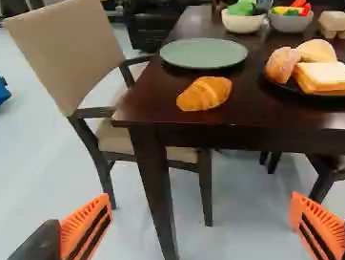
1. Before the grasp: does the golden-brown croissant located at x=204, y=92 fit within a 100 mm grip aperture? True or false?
True
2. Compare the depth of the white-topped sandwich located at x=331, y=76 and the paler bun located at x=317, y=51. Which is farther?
The paler bun
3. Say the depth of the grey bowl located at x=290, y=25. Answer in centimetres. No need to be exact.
83 cm
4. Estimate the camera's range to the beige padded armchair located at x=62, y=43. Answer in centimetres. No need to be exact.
67 cm
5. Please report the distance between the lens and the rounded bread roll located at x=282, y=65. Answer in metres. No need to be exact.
0.52 m
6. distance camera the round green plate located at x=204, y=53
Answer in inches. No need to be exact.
27 in
